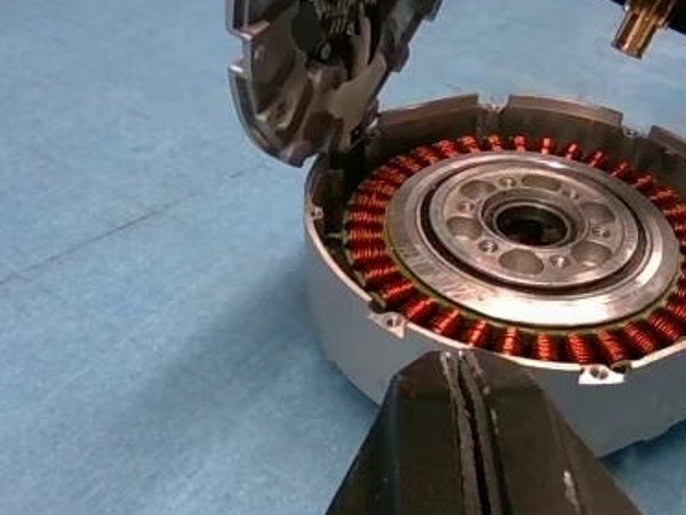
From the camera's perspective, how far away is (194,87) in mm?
258

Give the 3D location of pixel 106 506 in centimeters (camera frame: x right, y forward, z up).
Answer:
(-4.2, 13.0, -4.4)

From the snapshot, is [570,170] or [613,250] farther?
[570,170]

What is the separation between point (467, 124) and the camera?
18.0cm

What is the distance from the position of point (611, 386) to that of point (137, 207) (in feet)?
0.446

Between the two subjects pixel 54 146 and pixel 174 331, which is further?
pixel 54 146

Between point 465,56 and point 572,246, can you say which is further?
point 465,56

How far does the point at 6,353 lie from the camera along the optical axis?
6.22 inches

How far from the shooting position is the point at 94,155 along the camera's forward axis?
22.1 centimetres

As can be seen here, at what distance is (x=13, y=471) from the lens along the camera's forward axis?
135 millimetres

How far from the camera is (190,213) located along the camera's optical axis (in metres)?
0.199

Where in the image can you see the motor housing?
(535, 244)

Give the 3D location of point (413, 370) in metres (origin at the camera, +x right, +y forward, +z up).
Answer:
(0.009, 0.089, -0.014)

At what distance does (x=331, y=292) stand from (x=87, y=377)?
0.189 ft

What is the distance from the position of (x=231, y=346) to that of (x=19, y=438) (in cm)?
4.5

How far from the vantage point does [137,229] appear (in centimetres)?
19.3

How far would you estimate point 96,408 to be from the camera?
5.77 inches

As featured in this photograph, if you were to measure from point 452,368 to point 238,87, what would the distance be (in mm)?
56
